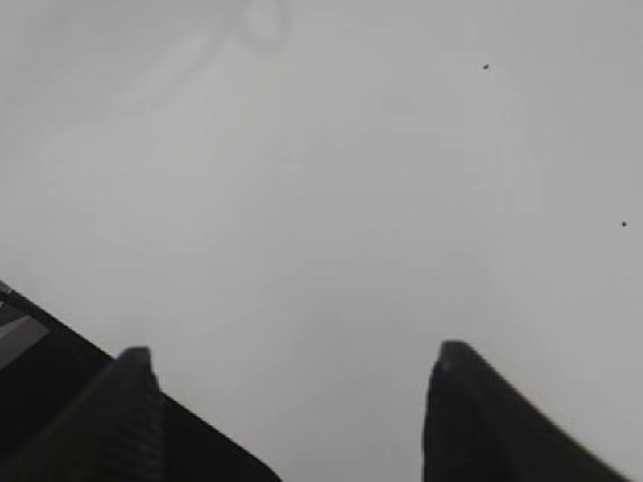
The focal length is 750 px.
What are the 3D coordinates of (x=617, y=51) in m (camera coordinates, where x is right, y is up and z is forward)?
(0.150, 0.096, 0.385)

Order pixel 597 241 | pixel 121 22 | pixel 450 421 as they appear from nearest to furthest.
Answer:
1. pixel 450 421
2. pixel 597 241
3. pixel 121 22

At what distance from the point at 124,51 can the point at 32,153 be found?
76 millimetres

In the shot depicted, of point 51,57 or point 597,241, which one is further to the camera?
point 51,57

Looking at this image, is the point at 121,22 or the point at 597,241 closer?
the point at 597,241

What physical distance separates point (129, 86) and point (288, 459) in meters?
0.216

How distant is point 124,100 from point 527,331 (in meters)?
0.245

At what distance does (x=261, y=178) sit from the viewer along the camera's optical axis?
39.8cm

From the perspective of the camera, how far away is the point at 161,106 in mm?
406

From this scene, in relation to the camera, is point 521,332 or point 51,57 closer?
point 521,332

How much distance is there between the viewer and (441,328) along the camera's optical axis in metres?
0.383

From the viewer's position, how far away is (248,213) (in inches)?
15.63

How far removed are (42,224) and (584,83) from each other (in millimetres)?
296

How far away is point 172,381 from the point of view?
39.5 cm

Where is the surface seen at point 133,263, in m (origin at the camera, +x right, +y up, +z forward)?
(-0.101, -0.012, 0.401)

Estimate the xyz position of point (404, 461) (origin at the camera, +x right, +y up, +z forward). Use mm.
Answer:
(41, -109, 381)

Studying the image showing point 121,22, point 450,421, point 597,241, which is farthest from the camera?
point 121,22

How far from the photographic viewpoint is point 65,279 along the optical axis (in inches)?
15.90

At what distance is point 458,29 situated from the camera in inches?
15.49

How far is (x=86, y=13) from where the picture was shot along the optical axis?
0.414 m

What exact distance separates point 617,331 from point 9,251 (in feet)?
1.046

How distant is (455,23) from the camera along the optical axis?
39.4cm

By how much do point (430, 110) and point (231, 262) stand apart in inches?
5.17
